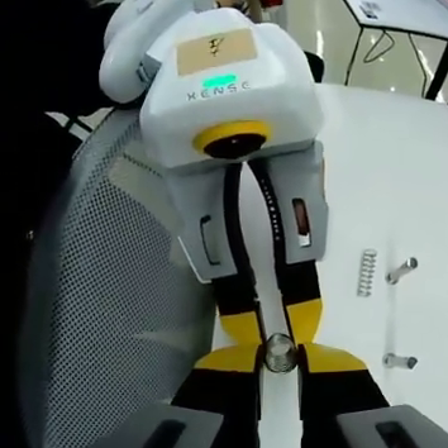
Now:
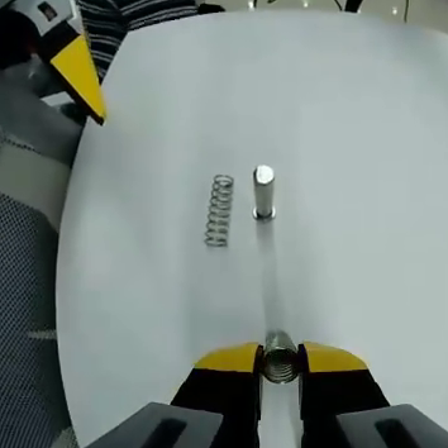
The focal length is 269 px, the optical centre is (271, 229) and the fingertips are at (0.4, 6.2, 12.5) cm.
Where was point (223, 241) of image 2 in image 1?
[369, 294]
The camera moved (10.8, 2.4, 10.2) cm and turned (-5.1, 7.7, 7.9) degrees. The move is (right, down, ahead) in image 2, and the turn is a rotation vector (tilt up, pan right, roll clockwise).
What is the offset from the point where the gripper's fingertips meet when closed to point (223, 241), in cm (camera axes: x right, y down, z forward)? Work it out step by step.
In image 1: (369, 294)
Lens distortion: too large to triangulate
Estimated depth ≈ 18.7 cm
Right of the camera = (x − centre x) × depth ÷ focal length = (223 − 271) × 18.7 ÷ 269 = -3.3 cm
Down from the camera = (y − centre y) × depth ÷ focal length = (241 − 229) × 18.7 ÷ 269 = 0.8 cm
From the fingertips = (right, down, depth) − fingertips = (-3.3, 0.8, 18.7) − (0.4, 6.2, 12.5) = (-3.7, -5.4, 6.2) cm
Between the fingers? no
